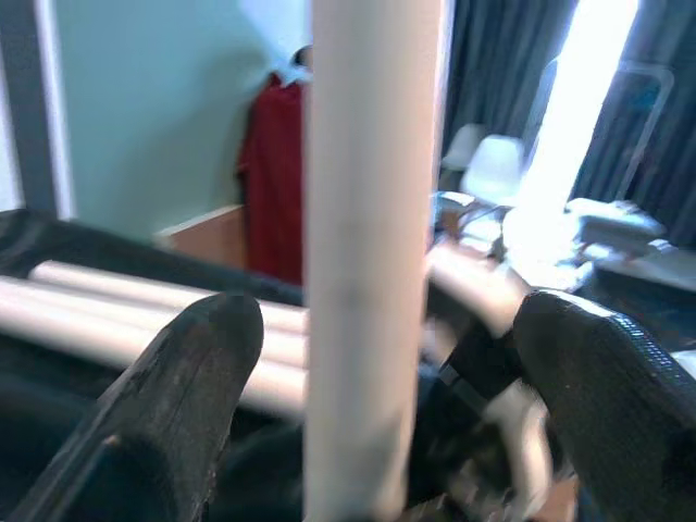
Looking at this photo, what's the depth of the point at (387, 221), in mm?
Around 109 mm
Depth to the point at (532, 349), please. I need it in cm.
Around 9.3 cm
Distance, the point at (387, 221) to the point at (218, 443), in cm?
Around 6.3 cm
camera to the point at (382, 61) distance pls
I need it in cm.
Around 9.5 cm
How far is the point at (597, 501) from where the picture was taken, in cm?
Around 7.0 cm
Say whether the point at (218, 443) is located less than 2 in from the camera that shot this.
No
